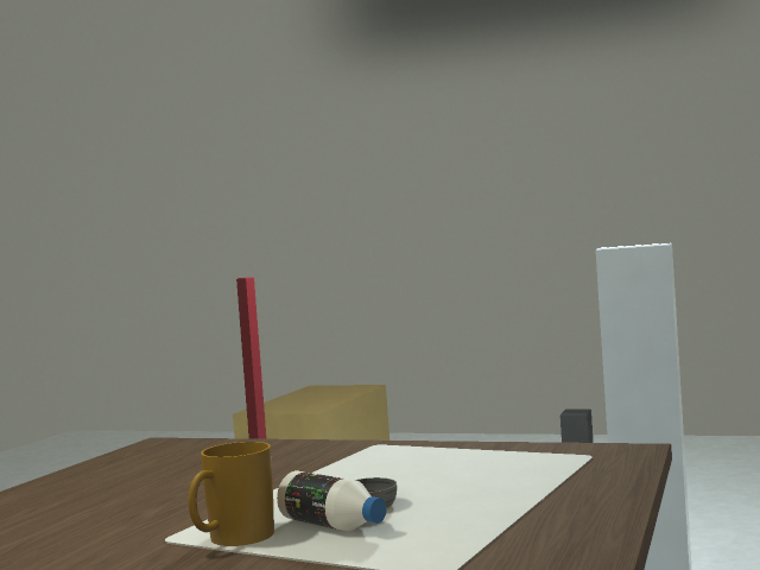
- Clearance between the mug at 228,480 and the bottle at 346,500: 1.3 cm
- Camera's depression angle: 2°
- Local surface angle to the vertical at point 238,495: 2°
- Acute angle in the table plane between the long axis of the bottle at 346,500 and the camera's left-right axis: 42°
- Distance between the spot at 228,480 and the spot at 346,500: 14.4 cm
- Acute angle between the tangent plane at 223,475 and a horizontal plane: 89°
